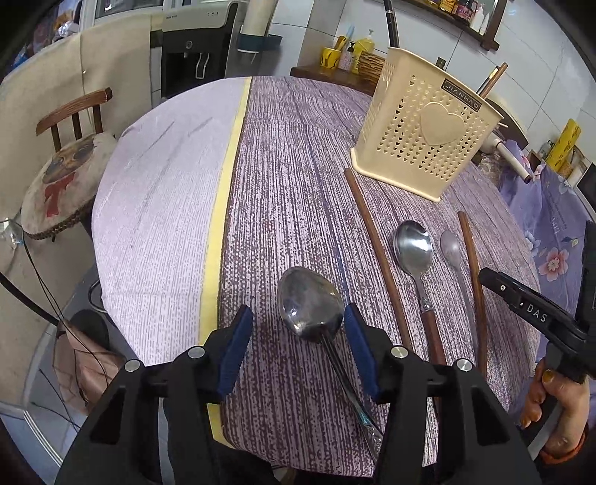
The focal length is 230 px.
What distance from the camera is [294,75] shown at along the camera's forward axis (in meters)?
0.670

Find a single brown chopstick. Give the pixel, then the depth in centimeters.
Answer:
(380, 253), 18.4 centimeters

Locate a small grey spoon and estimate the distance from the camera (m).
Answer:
(452, 246), 0.199 m

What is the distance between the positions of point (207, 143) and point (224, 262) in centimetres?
15.7

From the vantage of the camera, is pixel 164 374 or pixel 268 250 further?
pixel 268 250

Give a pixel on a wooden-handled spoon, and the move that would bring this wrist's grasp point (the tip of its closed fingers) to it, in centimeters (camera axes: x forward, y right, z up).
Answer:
(414,246), offset (4.4, 9.7, 3.9)

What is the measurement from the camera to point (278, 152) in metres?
0.236

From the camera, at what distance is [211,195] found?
18.1 centimetres

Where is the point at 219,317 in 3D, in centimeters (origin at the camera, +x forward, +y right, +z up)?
(12.6, -4.7, -4.0)

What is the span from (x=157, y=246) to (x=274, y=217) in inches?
3.69

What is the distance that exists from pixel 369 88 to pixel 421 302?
82.1 centimetres

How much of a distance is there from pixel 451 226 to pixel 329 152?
0.180 metres

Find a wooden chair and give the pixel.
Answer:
(74, 108)

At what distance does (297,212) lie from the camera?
7.47 inches

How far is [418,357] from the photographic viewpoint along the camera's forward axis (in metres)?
0.068

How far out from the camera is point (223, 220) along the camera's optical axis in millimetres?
168

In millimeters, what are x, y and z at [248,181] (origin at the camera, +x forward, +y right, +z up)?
(200, -46, 64)

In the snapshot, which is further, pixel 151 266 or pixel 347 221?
pixel 347 221

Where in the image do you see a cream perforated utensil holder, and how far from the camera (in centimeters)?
(422,133), 19.2 centimeters

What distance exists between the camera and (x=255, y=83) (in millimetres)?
395

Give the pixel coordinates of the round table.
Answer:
[160,186]

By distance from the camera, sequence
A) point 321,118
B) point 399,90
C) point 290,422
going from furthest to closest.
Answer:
point 321,118 > point 399,90 > point 290,422

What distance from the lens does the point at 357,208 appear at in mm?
211
